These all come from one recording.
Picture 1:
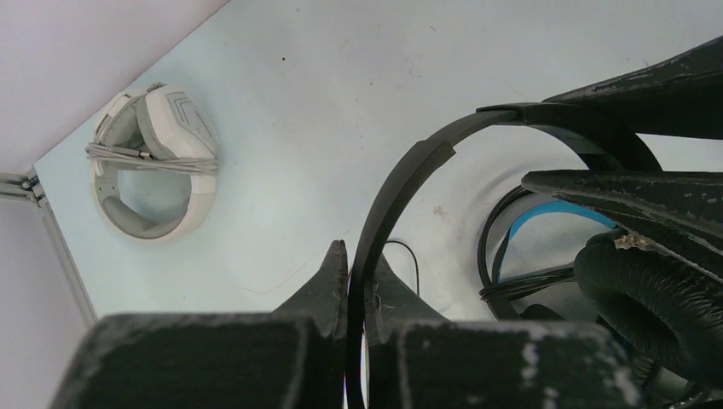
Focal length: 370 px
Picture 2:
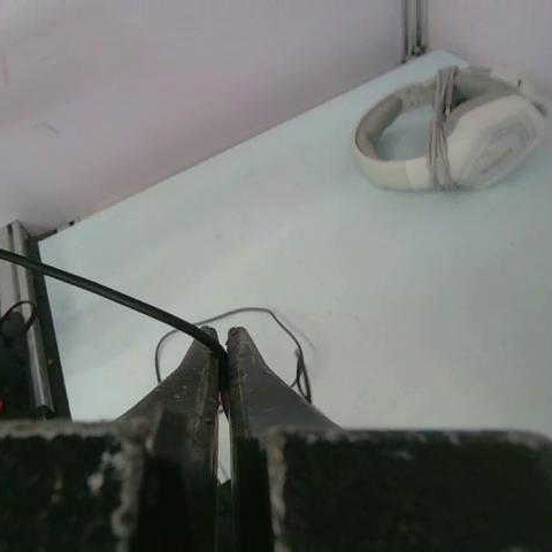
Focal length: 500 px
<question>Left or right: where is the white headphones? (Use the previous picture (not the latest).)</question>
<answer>Left</answer>
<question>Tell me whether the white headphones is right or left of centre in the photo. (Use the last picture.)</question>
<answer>Right</answer>
